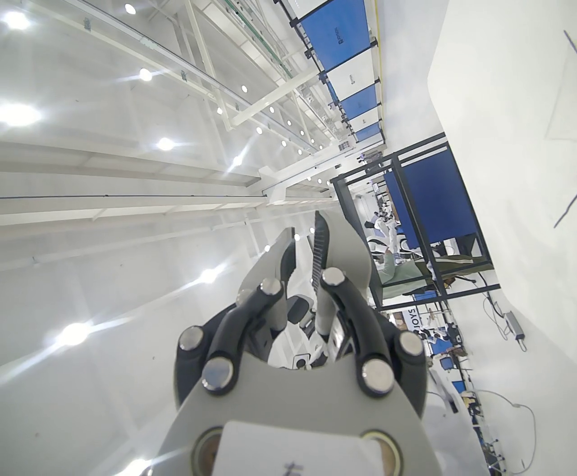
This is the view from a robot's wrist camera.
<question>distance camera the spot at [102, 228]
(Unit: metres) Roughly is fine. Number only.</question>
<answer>3.73</answer>
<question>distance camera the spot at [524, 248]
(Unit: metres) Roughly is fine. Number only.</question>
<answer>0.36</answer>
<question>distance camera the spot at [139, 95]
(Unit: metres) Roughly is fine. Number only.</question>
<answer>3.97</answer>
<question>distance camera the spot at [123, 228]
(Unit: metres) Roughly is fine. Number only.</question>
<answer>3.98</answer>
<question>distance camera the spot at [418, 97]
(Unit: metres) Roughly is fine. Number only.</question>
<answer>2.79</answer>
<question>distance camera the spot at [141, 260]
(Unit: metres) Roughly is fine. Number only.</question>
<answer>4.06</answer>
